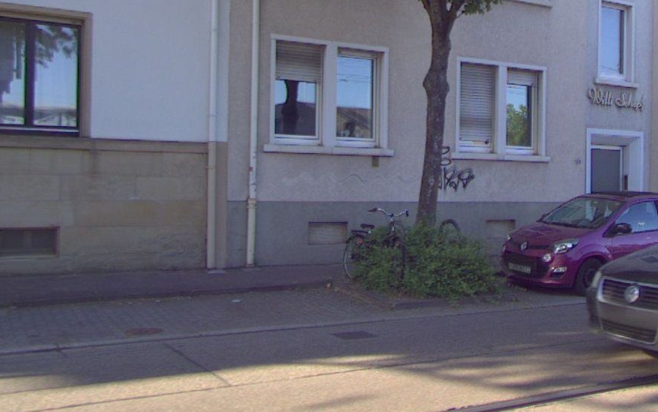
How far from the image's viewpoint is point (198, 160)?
1178cm

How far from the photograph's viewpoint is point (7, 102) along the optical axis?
11096mm

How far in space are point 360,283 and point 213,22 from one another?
4.71 metres

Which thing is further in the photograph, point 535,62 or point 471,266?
point 535,62

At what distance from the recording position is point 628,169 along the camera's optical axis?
16523mm

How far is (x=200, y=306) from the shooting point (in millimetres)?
9158

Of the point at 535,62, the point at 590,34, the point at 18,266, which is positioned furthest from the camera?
the point at 590,34

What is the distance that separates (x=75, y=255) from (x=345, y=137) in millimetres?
4822

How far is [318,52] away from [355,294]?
4742 mm

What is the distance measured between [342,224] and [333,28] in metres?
3.27

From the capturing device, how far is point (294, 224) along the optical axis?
1255 centimetres

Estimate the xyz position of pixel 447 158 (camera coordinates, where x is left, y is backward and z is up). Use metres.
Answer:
(-2.26, -13.88, 0.87)

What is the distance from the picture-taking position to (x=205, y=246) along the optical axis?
1178 cm

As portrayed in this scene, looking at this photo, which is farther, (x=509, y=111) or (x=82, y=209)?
(x=509, y=111)

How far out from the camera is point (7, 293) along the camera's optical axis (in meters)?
9.28

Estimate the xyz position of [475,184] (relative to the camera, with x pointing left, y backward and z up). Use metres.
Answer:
(-2.88, -14.23, 0.41)

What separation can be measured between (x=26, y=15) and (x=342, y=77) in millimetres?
6714

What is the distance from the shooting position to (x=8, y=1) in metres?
10.5

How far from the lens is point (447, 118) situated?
13862mm

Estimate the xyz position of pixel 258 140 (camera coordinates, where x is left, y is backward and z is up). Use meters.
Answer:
(1.14, -12.18, 1.04)

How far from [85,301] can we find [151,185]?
2.66 m

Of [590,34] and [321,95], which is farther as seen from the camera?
[590,34]

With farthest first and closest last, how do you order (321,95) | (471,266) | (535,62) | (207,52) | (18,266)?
(535,62) > (321,95) > (207,52) > (18,266) > (471,266)
